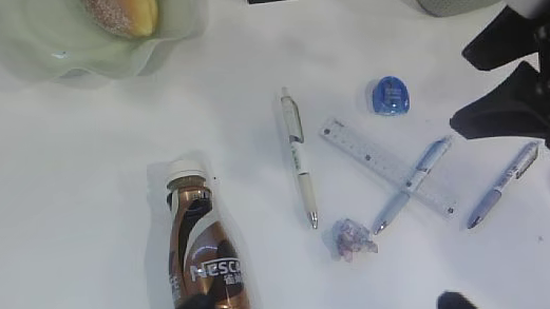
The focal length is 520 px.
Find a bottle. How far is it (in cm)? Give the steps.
Location: (206, 268)
Opposite edges: (169, 264), (234, 249)
Size in pixels = √((234 - 169)² + (264 - 249)²) = 67 px
Actual size ≈ 5.3 cm
Depth = focal length × actual size / size in pixels = 520 × 5.3 / 67 = 41.1 cm
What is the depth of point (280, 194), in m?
0.501
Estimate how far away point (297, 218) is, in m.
0.498
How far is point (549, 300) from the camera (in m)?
0.547
